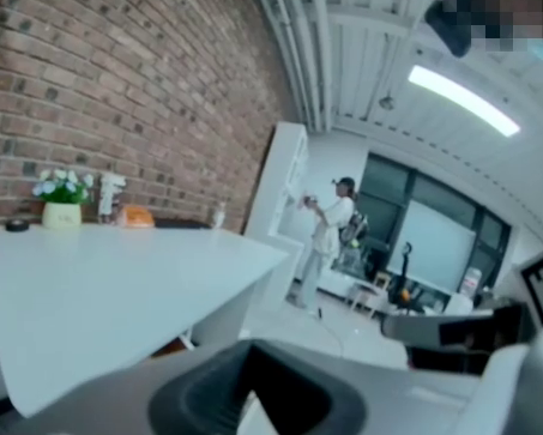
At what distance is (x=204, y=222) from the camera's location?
1232 millimetres

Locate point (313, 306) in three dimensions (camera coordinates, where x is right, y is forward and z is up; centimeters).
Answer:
(56.1, 211.2, -111.3)

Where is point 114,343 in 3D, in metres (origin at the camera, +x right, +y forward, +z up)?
(-0.190, 0.136, -0.147)

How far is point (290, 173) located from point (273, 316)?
146.4cm

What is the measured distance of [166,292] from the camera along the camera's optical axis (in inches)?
11.48

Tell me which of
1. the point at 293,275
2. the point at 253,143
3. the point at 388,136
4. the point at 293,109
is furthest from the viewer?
the point at 388,136

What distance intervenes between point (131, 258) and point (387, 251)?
3.45m

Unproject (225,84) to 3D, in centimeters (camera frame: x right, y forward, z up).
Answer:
(-26.0, 102.6, 85.4)

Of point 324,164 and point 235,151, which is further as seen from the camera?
point 324,164

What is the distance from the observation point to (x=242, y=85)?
1.19m

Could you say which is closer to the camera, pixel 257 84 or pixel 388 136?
pixel 257 84

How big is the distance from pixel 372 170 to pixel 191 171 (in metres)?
3.05

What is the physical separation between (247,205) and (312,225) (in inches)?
54.01

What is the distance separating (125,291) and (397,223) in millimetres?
3573

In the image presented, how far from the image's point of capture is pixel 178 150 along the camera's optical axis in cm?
84.9

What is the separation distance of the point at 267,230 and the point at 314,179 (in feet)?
5.05

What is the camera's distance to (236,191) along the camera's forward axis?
1.57 m

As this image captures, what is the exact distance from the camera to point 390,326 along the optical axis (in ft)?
0.46

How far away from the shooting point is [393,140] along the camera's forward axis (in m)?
2.68

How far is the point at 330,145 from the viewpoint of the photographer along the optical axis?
2912 millimetres

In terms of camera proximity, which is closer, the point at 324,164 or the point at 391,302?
the point at 391,302

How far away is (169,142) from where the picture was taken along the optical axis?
785mm

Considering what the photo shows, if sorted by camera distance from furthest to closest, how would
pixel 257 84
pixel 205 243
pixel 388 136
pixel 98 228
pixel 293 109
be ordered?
pixel 388 136, pixel 293 109, pixel 257 84, pixel 205 243, pixel 98 228
